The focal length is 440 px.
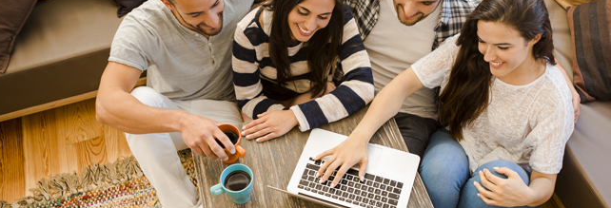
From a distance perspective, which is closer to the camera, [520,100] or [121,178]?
[520,100]

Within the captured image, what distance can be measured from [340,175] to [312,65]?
49 cm

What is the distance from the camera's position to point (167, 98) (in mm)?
1539

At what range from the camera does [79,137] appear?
2.14 m

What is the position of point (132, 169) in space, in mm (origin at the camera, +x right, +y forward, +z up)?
(-743, 1998, -285)

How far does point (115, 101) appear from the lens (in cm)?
129

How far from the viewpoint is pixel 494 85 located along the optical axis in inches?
52.2

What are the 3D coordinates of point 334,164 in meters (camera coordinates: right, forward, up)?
(0.08, 1.12, -0.15)

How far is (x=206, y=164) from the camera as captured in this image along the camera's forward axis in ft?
3.89

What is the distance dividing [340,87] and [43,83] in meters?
1.28

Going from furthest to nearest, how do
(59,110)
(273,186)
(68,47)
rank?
1. (59,110)
2. (68,47)
3. (273,186)

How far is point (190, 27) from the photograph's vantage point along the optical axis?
1.43 metres

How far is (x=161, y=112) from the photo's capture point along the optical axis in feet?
4.20

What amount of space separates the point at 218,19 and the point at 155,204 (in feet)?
2.99

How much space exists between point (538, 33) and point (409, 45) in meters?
0.48

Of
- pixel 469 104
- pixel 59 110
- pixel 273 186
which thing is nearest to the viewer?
pixel 273 186

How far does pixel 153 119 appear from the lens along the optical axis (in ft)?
4.18

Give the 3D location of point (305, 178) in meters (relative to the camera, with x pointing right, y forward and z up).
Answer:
(0.00, 1.12, -0.19)

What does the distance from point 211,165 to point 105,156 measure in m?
1.10

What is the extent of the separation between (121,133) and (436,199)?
4.91 feet

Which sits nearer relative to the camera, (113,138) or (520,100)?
(520,100)

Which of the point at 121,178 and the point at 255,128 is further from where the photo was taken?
the point at 121,178

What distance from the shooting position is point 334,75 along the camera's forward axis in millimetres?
1591
